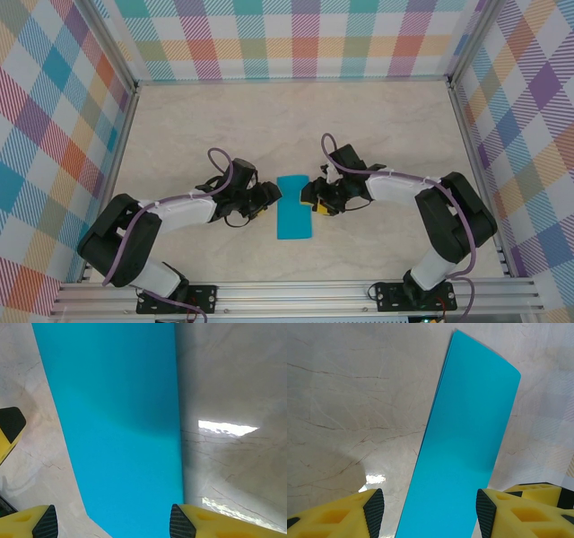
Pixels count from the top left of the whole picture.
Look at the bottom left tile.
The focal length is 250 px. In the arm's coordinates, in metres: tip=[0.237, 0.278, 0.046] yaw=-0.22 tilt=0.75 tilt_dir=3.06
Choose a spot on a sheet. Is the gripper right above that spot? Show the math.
Sheet: pixel (112, 386)
Going straight down, the gripper lands at: (165, 468)
Error right in the image ≈ -0.033 m
Error up in the image ≈ 0.032 m
Image right, in the arm's axes = (cos(yaw), sin(yaw)) = (cos(-0.22), sin(-0.22)) = (0.976, -0.218)
Image up, in the arm's axes = (-sin(yaw), cos(yaw)) = (0.218, 0.976)
Move = error right × image right + error up × image up = -0.033 × (0.976, -0.218) + 0.032 × (0.218, 0.976) = (-0.025, 0.038) m
New position = tip + move = (0.237, 0.278) + (-0.025, 0.038) = (0.212, 0.316) m
Distance to move = √((-0.025)² + 0.038²) = 0.045 m
Lined up (within 0.02 m)? 0.045 ≥ 0.02, so no
